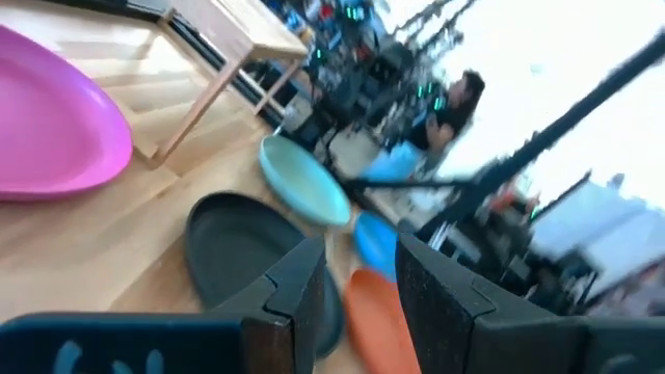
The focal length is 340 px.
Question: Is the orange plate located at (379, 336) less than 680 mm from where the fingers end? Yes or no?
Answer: Yes.

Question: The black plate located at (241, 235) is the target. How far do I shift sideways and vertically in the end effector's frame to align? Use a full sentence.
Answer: To center the black plate located at (241, 235) on the tool axis, the gripper moves 114 mm left and 118 mm down.

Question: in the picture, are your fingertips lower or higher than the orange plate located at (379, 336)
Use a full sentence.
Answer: In the picture, the fingertips appear higher than the orange plate located at (379, 336).

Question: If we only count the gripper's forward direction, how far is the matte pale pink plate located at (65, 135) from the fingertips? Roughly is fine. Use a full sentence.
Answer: The along-axis distance from the fingertips to the matte pale pink plate located at (65, 135) works out to 189 mm.

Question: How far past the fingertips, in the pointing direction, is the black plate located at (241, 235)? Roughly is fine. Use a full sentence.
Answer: To be level with the black plate located at (241, 235), the gripper must still advance 234 mm.

